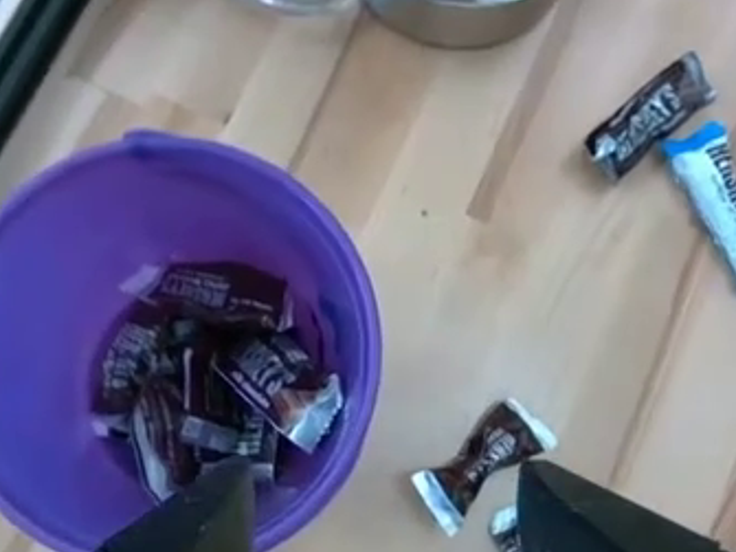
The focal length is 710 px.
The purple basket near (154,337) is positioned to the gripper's left.
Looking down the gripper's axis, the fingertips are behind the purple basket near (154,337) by twenty-one centimetres.
